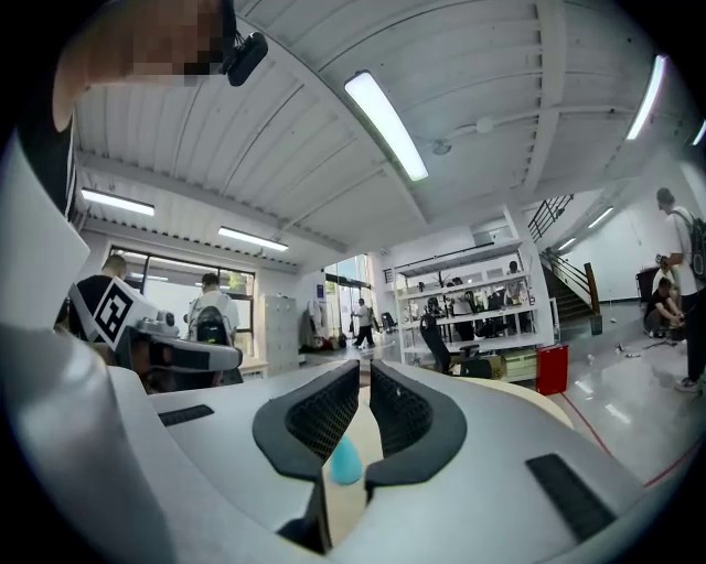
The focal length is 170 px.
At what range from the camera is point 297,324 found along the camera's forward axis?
4.49 meters

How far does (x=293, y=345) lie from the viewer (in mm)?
3931

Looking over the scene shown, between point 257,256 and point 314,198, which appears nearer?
point 314,198

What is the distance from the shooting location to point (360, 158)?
1.61 m

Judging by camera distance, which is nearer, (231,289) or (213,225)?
(213,225)

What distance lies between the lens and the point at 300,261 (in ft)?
14.99

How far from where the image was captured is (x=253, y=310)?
383.1 cm

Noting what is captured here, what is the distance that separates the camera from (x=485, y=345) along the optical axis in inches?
71.18

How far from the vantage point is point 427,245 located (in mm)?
7563

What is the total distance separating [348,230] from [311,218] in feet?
2.59

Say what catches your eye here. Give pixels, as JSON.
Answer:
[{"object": "teal vessel", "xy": [344, 463]}]

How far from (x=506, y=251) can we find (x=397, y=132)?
7.150 ft

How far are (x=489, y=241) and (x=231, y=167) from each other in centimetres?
893.1

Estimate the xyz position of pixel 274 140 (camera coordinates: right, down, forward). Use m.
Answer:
(-0.860, -1.394, 1.236)

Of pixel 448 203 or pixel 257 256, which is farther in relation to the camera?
pixel 257 256

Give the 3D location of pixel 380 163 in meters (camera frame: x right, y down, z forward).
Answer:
(0.195, -1.228, 1.516)

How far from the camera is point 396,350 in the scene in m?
4.04

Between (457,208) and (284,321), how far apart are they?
441.0 centimetres
